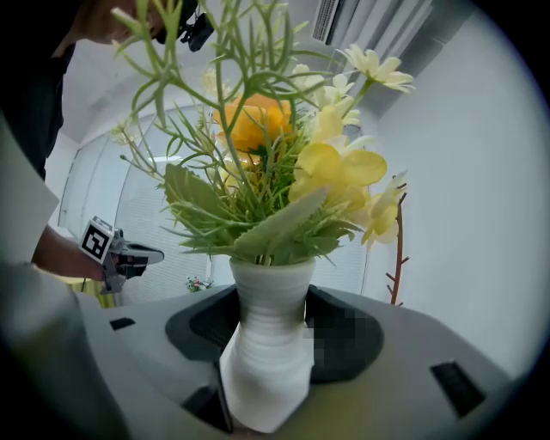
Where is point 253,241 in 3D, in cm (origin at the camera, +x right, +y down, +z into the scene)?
(-1.4, 1.3, 7.7)

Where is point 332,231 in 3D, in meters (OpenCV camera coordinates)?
(0.038, 0.009, 0.084)

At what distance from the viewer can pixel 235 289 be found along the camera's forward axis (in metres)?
0.093

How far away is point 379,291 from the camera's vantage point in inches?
27.92

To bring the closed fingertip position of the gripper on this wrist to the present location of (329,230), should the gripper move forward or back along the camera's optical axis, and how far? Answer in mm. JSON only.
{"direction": "back", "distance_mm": 23}

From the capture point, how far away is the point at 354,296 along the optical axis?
0.073 meters

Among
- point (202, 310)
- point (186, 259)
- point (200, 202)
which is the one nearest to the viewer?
point (202, 310)

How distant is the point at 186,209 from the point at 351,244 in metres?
0.910

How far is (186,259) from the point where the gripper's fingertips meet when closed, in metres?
0.850

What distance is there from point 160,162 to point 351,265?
61.79 inches

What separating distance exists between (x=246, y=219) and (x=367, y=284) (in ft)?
3.331

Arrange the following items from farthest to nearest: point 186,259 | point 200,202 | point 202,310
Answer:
point 186,259 > point 200,202 > point 202,310

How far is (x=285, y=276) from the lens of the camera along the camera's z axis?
0.250ft

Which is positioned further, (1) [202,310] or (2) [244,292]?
(2) [244,292]

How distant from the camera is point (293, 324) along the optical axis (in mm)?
84

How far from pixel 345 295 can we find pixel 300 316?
0.129ft

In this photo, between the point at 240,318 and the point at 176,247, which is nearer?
the point at 240,318

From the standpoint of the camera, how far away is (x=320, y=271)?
0.753 metres

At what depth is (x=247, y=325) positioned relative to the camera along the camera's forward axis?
0.086 m

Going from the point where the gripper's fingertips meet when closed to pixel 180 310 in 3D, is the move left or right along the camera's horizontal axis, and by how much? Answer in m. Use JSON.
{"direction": "left", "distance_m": 0.045}

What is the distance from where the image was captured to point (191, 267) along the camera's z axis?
70.6 cm

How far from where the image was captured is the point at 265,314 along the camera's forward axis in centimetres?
8.1

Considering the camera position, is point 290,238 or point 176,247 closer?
point 290,238

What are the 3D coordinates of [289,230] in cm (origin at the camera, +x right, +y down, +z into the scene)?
(0.8, 0.7, 7.5)

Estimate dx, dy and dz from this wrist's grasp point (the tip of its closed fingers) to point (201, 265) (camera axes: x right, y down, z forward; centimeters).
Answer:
(-45.3, 23.4, 60.8)

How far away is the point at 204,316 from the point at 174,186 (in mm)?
84

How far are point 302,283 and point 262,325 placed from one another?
0.046 m
